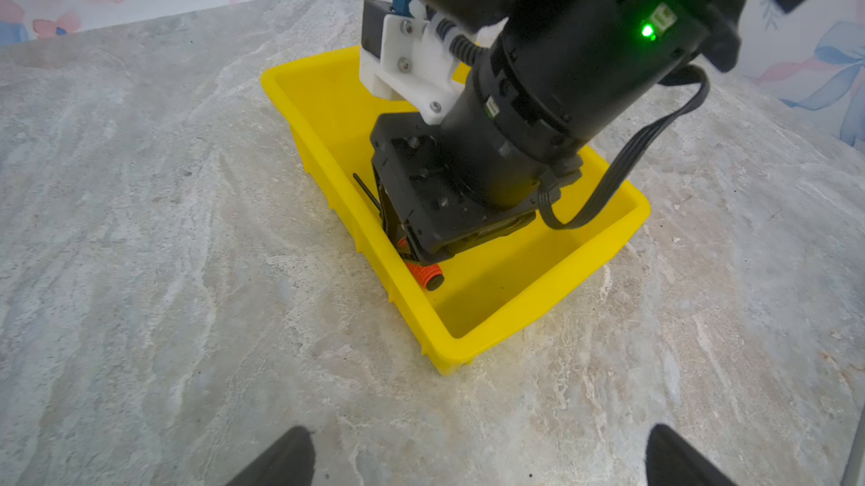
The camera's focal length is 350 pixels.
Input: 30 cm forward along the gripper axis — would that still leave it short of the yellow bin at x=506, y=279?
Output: No
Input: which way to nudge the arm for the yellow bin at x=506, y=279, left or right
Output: Right
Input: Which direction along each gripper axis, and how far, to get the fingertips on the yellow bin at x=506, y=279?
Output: Right by 2.3 cm / down by 5.7 cm / forward by 16.9 cm
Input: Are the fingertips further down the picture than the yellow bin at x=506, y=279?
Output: Yes
